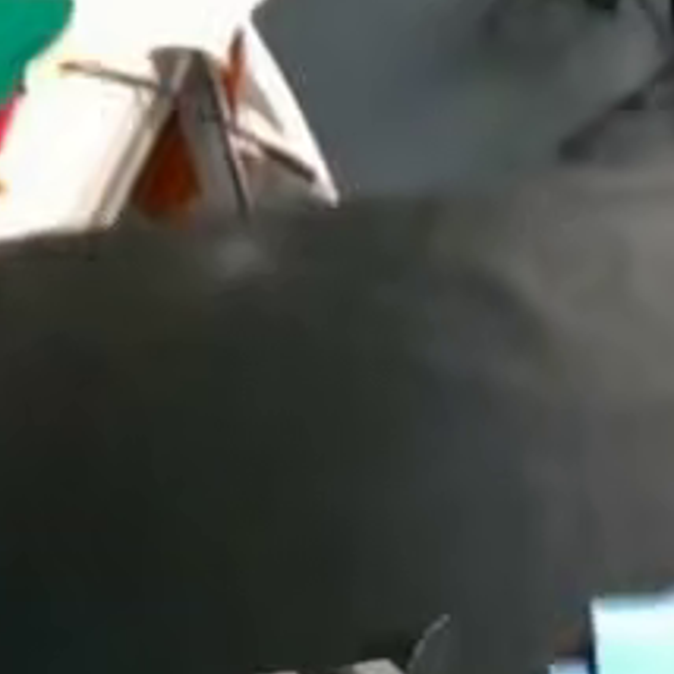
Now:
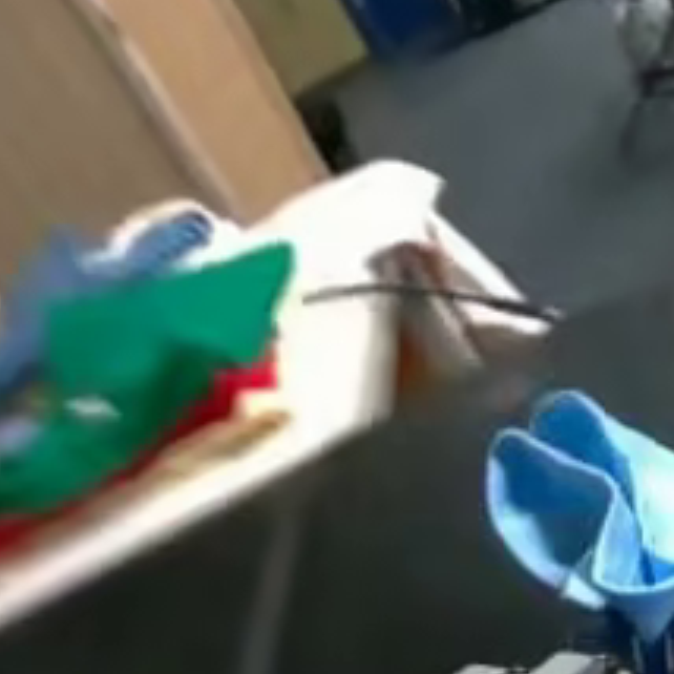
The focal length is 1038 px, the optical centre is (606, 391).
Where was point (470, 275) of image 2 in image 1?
[266, 103]
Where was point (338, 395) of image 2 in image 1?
[66, 184]
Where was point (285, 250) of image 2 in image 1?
[63, 3]
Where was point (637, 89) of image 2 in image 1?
out of view
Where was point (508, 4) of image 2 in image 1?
out of view
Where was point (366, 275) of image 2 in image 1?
[146, 68]
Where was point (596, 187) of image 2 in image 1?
[442, 53]
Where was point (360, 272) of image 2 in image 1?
[140, 62]
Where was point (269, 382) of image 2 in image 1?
out of view
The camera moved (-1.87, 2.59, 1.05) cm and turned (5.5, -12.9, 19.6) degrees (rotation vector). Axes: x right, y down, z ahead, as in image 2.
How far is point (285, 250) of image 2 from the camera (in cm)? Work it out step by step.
Match in image 1: (63, 3)
Lens distortion: small
With the camera's turn undone = (63, 3) rotated by (-5.5, 12.9, -19.6) degrees = (269, 284)
Disparity in y = 284 - 250 = 34 px
Pixels from centre = 284 - 391 = -107 px
Depth = (focal length * move down - pixels from centre * move ahead) / disparity = (1038 * 2.59 - (-107) * 1.05) / 34 = (2688.42 - (-112.35)) / 34 = 2800.77 / 34 = 82.4 cm
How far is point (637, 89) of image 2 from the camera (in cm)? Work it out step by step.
Match in image 1: out of view, so can't triangulate
Estimated depth ≈ 381.4 cm
